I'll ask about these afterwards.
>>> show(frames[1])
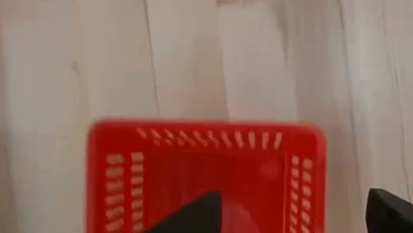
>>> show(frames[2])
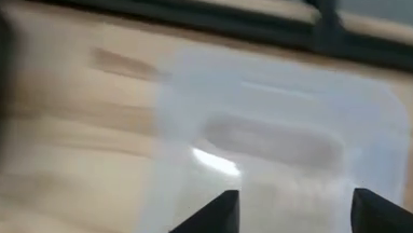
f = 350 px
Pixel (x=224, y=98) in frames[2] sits 288 mm from the camera.
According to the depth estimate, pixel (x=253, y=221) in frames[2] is 261 mm from the camera.
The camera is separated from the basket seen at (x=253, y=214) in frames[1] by 212 mm.
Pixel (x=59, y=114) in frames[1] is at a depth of 239 mm.
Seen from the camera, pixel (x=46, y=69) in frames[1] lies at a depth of 242 mm.
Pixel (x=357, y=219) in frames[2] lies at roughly 92 mm from the camera.
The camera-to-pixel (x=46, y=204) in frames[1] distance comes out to 235 mm.
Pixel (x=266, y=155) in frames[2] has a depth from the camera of 272 mm.
